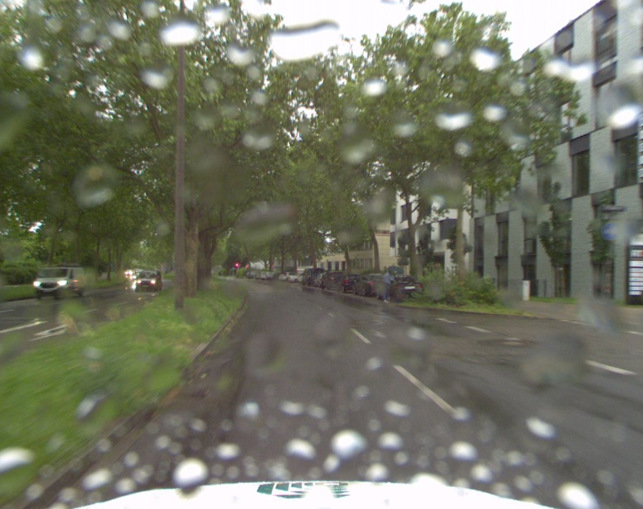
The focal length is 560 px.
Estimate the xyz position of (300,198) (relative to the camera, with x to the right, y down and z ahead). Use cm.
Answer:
(-240, -564, 5781)

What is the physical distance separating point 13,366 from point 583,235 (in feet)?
117

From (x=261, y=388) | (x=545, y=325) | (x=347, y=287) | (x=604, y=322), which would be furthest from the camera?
(x=347, y=287)

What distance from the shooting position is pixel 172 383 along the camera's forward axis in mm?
7228

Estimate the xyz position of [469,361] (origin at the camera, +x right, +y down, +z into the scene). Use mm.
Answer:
(2516, 1832, 9696)

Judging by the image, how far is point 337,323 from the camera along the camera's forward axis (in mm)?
16287

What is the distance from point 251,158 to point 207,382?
26638 millimetres

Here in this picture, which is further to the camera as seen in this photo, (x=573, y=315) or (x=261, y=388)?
(x=573, y=315)

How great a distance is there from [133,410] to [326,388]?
103 inches

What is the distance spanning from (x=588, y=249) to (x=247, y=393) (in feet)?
109

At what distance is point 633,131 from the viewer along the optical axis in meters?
32.0

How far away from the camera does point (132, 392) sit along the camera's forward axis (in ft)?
19.8

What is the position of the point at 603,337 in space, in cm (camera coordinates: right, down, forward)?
(643, 191, 1310)

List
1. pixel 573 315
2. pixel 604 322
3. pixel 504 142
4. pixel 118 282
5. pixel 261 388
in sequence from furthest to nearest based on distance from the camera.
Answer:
pixel 118 282, pixel 504 142, pixel 573 315, pixel 604 322, pixel 261 388

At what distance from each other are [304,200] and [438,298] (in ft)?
119

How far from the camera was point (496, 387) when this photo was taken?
24.3ft

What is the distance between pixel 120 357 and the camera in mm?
5762

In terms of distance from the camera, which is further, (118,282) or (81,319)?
(118,282)

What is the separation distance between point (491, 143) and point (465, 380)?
19.0 meters

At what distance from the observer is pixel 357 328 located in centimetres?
1478

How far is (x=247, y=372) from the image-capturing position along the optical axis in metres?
8.71

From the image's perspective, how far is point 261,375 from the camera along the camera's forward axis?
8240mm
